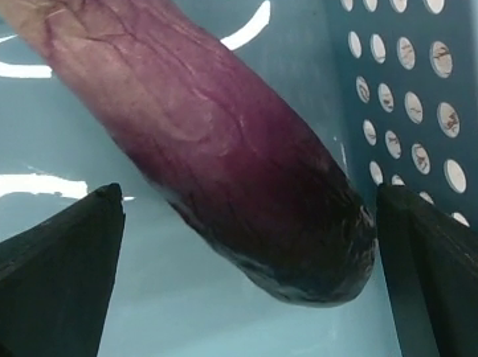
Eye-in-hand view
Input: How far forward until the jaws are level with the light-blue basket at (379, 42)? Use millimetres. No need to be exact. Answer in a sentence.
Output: The along-axis distance from the fingertips to the light-blue basket works out to 33 millimeters.
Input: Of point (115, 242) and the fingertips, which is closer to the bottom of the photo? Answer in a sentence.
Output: Point (115, 242) is closer to the bottom edge than the fingertips.
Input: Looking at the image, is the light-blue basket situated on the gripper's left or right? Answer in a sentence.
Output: The side of the gripper that the light-blue basket is on is the right.
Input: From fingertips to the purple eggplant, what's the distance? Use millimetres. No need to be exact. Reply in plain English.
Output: Straight-line range from the fingertips to the purple eggplant: 32 millimeters.
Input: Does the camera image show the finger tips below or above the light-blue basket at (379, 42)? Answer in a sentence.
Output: The finger tips appear below the light-blue basket at (379, 42) in the camera image.
